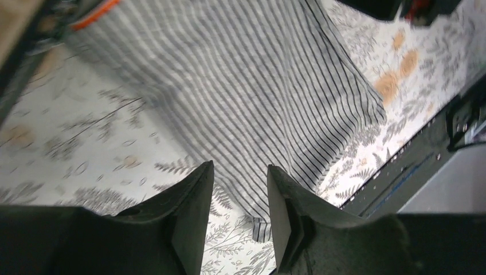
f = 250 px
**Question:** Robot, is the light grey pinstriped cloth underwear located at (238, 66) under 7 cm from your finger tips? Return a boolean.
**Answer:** false

